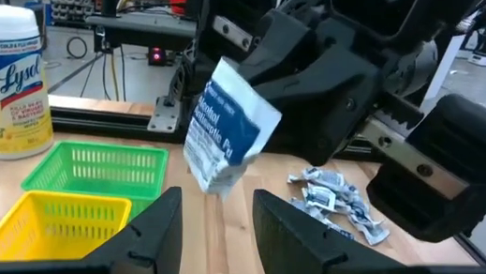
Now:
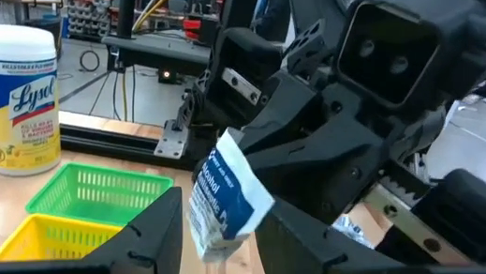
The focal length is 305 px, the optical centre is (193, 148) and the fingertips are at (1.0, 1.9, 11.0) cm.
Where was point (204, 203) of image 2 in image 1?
[204, 136]
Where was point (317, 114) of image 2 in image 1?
[310, 54]
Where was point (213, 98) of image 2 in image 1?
[204, 49]
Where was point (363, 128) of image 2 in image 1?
[358, 58]
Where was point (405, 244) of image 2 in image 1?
[400, 178]
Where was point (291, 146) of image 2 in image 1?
[286, 81]
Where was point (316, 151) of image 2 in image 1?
[311, 84]
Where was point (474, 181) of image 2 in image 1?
[468, 104]
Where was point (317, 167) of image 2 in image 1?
[313, 100]
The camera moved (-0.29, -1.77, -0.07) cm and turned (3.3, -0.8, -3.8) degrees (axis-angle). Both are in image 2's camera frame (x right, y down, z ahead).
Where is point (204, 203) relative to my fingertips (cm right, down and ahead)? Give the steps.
Match in image 1: (204, 136)
Lens distortion: small
With the camera's turn undone = (204, 136) rotated by (-3.3, 0.8, 3.8) degrees = (208, 154)
Disparity in y = 154 - 203 = -49 px
Pixels from centre = 154 - 148 = 6 px
Depth = (focal length × move down - pixels from centre × move ahead) / disparity = (305 × (-1.77) - 6 × (-0.07)) / (-49) = (-539.85 - (-0.42)) / (-49) = -539.43 / (-49) = 11.0 cm
Right of the camera = (x - centre x) × depth / focal length = (204 - 193) × 11.0 / 305 = 0.4 cm
Down from the camera = (y - centre y) × depth / focal length = (203 - 148) × 11.0 / 305 = 2.0 cm
Offset = (right, down, depth) - fingertips = (0.4, 2.0, 11.0) - (1.0, 1.9, 11.0) = (-0.6, 0.1, 0.0) cm
If I closed now, would that point be between the fingertips? yes
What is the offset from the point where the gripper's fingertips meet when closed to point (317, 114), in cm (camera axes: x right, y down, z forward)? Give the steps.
Match in image 1: (310, 54)
Lens distortion: small
With the camera's turn undone = (310, 54) rotated by (-3.3, 0.8, 3.8) degrees = (318, 80)
Disparity in y = 80 - 114 = -34 px
Pixels from centre = 80 - 148 = -68 px
Depth = (focal length × move down - pixels from centre × move ahead) / disparity = (305 × (-1.77) - (-68) × (-0.07)) / (-34) = (-539.85 - 4.76) / (-34) = -544.61 / (-34) = 16.0 cm
Right of the camera = (x - centre x) × depth / focal length = (317 - 193) × 16.0 / 305 = 6.5 cm
Down from the camera = (y - centre y) × depth / focal length = (114 - 148) × 16.0 / 305 = -1.8 cm
Offset = (right, down, depth) - fingertips = (6.5, -1.8, 16.0) - (1.0, 1.9, 11.0) = (5.5, -3.7, 5.0) cm
If I closed now, would that point be between the fingertips? no
